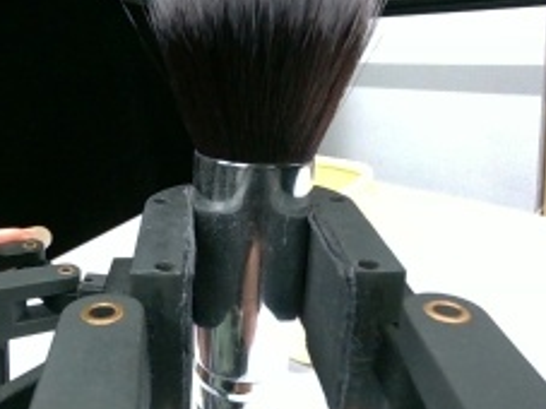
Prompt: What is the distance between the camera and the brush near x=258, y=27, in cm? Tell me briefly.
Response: About 7.5 centimetres from the camera.

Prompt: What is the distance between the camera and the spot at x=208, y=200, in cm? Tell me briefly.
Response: About 9.1 centimetres from the camera.

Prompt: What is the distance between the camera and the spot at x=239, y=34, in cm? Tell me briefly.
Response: About 7.6 centimetres from the camera.

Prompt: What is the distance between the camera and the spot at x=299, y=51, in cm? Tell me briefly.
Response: About 7.7 centimetres from the camera.

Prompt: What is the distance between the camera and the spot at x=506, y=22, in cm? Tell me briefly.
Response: About 133.8 centimetres from the camera.

